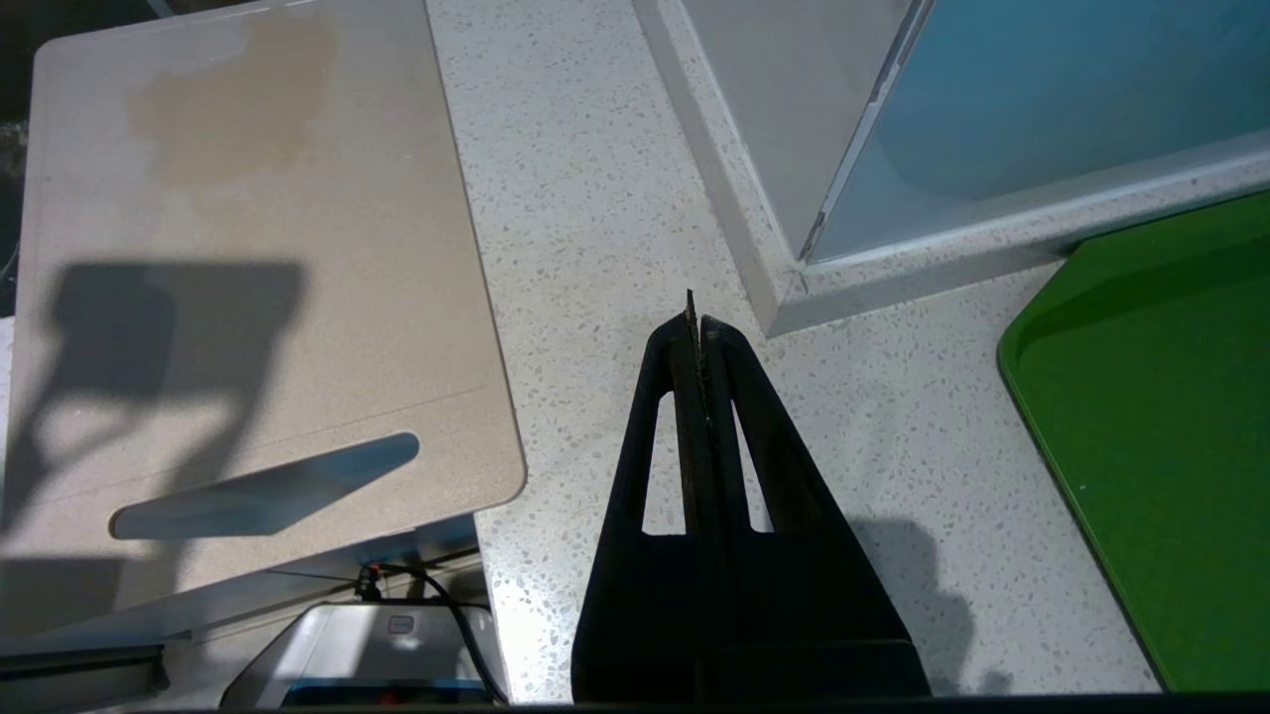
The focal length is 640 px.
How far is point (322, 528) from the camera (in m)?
0.295
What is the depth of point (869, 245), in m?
0.316
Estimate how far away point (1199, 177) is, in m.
0.329
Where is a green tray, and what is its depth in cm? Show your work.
Position in the image: (1135, 345)
Edge pixels: (1134, 227), (1134, 627)
Apparent size = 627 − 227 = 400 px
True size ≈ 20.6 cm
Distance = focal length × true size / apparent size = 640 × 20.6 / 400 = 33.0 cm
